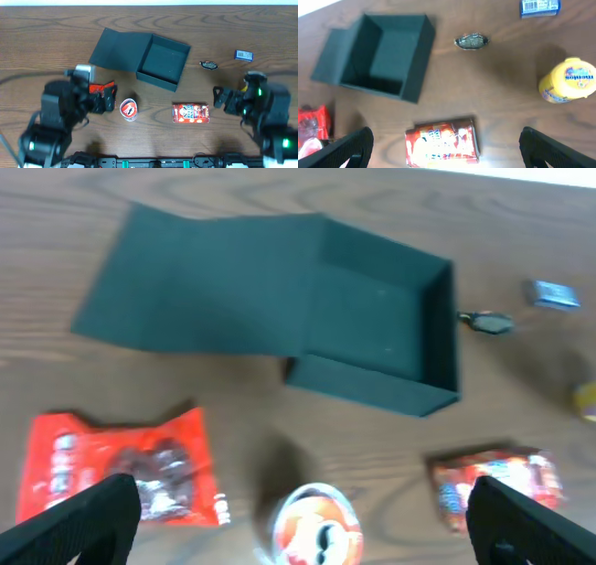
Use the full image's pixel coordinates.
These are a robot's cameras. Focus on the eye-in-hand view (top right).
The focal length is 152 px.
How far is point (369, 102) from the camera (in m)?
0.416
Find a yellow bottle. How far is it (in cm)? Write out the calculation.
Location: (568, 80)
Edge pixels: (563, 61), (571, 100)
Size in the image = sqrt((571 - 563)**2 + (100 - 61)**2) = 40 px
True size ~ 6.0 cm
Distance = focal length * true size / size in the image = 152 * 6.0 / 40 = 22.8 cm
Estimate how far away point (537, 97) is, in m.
0.303
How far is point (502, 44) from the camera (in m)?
0.353
